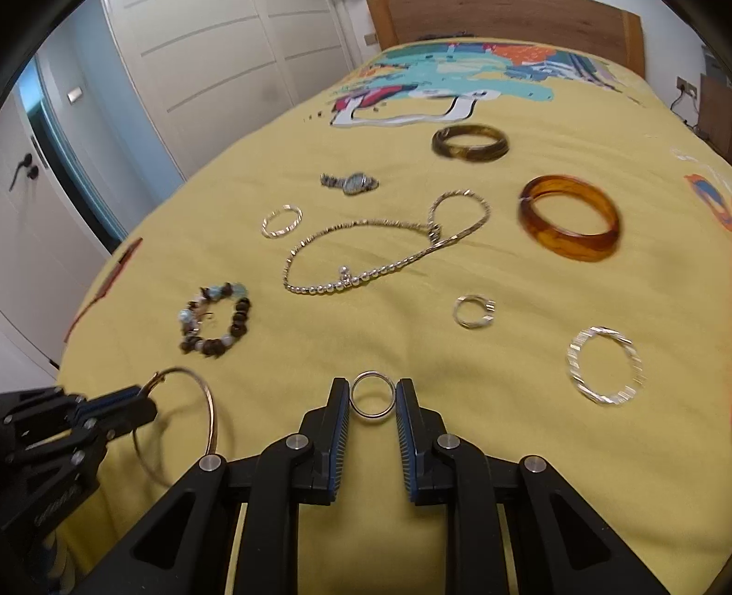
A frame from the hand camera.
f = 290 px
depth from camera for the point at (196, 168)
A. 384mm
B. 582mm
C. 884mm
C
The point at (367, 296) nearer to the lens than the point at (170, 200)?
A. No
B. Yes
B
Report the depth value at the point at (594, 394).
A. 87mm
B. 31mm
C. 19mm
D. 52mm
A
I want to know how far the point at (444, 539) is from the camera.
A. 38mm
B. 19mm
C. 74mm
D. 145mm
C
